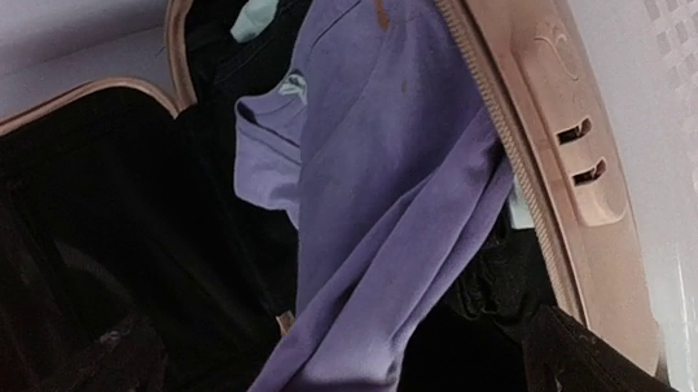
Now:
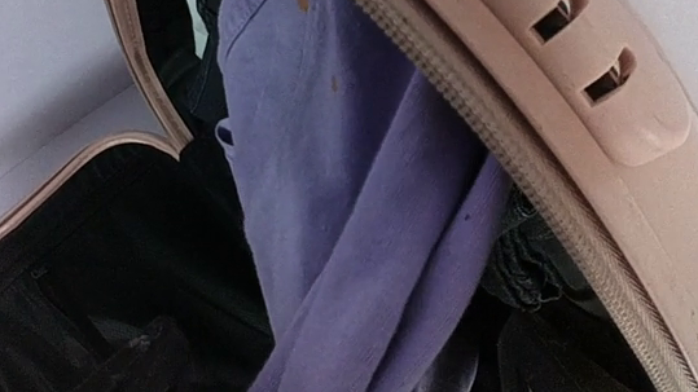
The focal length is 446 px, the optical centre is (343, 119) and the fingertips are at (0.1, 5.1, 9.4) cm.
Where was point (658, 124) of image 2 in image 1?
[607, 206]
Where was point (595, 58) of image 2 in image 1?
[585, 162]
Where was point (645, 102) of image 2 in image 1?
[604, 192]
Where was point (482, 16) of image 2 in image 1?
[536, 122]
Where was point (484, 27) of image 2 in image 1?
[536, 130]
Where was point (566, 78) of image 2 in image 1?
[566, 167]
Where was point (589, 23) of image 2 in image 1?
[588, 141]
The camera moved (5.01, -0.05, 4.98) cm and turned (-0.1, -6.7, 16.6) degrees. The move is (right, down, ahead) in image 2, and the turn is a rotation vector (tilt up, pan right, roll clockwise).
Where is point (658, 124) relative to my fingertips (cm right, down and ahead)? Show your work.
In image 1: (607, 206)
Lens distortion: too large to triangulate
Depth ≈ 7.8 cm
Right of the camera ≈ 6.6 cm
Down from the camera ≈ 0.1 cm
Offset = (right, down, depth) - fingertips = (6.6, 0.1, 7.8) - (0.1, 5.1, 9.4) = (6.5, -5.0, -1.6) cm
Between the fingers? no
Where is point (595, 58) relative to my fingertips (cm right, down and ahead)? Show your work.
In image 1: (585, 162)
Lens distortion: too large to triangulate
Depth ≈ 7.7 cm
Right of the camera ≈ 4.9 cm
Down from the camera ≈ -1.2 cm
Offset = (right, down, depth) - fingertips = (4.9, -1.2, 7.7) - (0.1, 5.1, 9.4) = (4.8, -6.3, -1.7) cm
Between the fingers? no
